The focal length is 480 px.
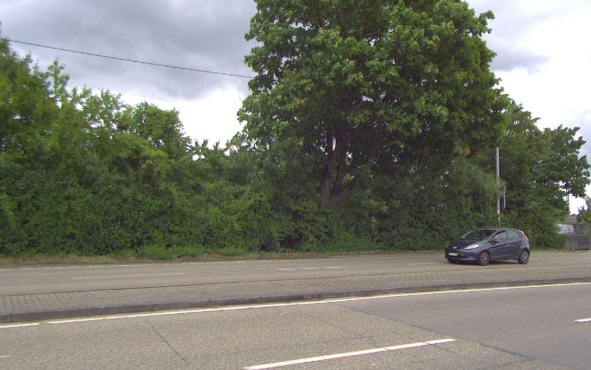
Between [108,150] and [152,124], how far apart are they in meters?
1.93

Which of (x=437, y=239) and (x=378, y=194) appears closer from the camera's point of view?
(x=378, y=194)

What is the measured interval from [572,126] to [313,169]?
2133 centimetres

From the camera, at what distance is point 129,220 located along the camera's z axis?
1726 centimetres

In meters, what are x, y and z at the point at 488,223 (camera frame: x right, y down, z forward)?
(11.58, 2.24, 28.60)

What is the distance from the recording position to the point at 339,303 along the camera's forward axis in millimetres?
8628

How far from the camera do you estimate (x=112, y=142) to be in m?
20.0

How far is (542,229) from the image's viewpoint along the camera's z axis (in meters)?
31.6

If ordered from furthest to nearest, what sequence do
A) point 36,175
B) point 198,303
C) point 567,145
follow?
point 567,145 → point 36,175 → point 198,303

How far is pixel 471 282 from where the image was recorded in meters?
11.6

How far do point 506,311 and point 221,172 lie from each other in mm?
15767

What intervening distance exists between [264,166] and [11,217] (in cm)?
956

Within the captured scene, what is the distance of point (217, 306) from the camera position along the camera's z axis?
8000 millimetres

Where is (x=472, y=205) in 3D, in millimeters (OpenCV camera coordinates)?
(10803, 1206, 29240)

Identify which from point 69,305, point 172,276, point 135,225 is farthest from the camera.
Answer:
point 135,225

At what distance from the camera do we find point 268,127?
20.4m

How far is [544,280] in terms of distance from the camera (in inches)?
501

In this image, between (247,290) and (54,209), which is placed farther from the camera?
(54,209)

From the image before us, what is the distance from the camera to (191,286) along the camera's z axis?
9659 mm

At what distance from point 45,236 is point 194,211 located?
530cm

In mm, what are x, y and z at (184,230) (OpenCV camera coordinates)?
(-4298, 1684, 18476)

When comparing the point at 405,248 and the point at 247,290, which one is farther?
the point at 405,248

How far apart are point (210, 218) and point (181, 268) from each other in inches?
198
